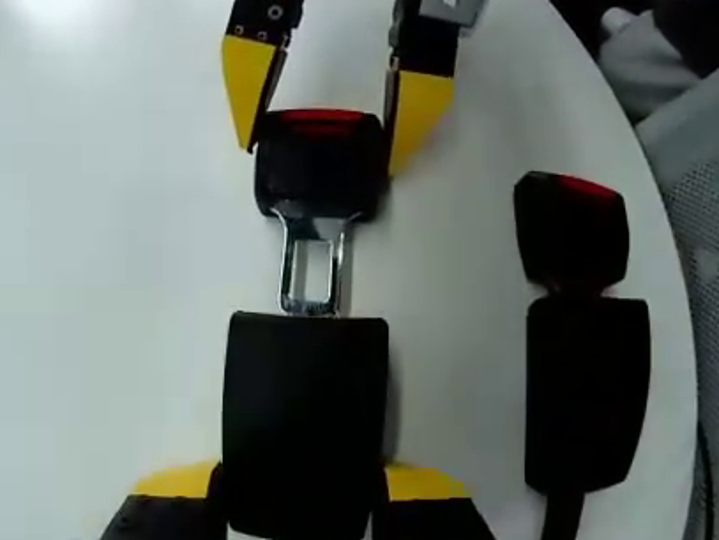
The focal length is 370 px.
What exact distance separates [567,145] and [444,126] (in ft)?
0.26

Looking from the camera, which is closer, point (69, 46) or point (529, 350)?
point (529, 350)

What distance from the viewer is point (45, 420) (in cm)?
11.5

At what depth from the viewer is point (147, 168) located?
0.16 meters

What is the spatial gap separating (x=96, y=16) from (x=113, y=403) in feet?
1.06

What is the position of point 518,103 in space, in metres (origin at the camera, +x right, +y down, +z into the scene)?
(0.097, -0.097, 0.191)

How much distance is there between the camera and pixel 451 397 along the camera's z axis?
0.14 metres

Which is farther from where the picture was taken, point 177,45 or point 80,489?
point 177,45

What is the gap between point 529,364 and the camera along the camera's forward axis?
13.0 centimetres

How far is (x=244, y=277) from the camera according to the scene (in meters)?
0.15

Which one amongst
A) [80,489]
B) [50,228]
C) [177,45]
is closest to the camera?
[80,489]

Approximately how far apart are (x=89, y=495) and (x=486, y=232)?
212mm

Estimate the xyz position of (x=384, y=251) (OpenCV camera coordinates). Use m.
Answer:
(0.010, -0.008, 0.154)

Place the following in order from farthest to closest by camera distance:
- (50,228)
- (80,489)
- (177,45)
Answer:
(177,45) > (50,228) > (80,489)

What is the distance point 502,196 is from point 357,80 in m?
0.10

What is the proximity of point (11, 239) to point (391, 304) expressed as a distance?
0.21m

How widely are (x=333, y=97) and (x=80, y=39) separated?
23.4 centimetres

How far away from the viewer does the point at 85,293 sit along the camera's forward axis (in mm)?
137

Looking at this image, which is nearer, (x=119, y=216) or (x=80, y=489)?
(x=80, y=489)

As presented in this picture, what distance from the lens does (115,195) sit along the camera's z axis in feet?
0.51

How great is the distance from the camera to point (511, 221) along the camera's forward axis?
16.4cm

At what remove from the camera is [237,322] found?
10.8 centimetres

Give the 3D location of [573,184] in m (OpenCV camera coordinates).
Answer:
(0.092, -0.036, 0.137)
